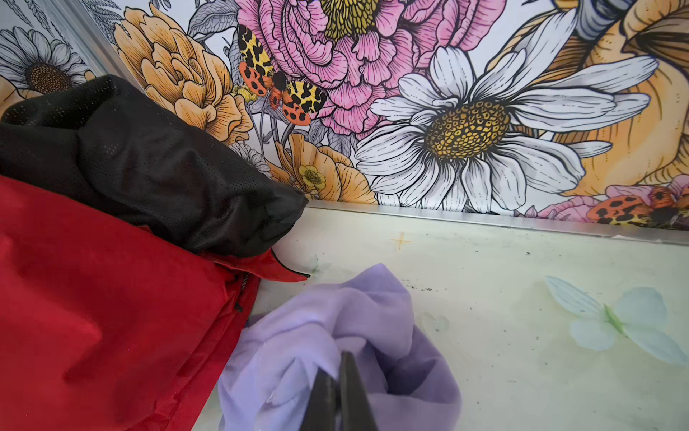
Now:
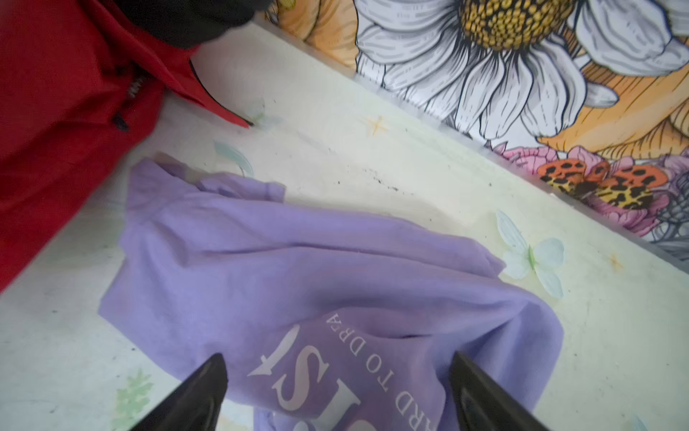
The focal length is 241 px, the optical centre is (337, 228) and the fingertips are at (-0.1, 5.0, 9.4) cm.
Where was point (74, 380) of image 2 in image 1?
out of view
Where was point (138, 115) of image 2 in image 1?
[246, 297]
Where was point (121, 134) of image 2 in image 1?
[238, 314]
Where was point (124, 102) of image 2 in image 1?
[240, 292]
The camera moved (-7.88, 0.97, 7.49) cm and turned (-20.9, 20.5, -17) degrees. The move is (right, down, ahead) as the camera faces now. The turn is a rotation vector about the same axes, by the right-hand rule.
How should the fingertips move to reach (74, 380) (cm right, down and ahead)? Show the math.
In image 1: out of view, so can't triangulate
Depth by eye ≈ 16.9 cm
Right of the camera ≈ -18.6 cm
Down from the camera ≈ 10.0 cm
Offset = (right, down, depth) - fingertips = (-18.6, 10.0, 16.9) - (-0.1, 5.0, 9.4) = (-18.5, 5.0, 7.5) cm
Is that point where the fingertips would close? no
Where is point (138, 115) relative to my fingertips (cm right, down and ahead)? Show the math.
In image 1: (246, 297)
Lens distortion: small, but non-square pixels can throw off triangulation
Depth by eye ≈ 20.9 cm
Right of the camera ≈ -17.3 cm
Down from the camera ≈ -9.2 cm
Offset = (right, down, depth) - fingertips = (-17.3, -9.2, 20.9) - (-0.1, 5.0, 9.4) = (-17.2, -14.2, 11.5) cm
Is that point where the fingertips would close? no
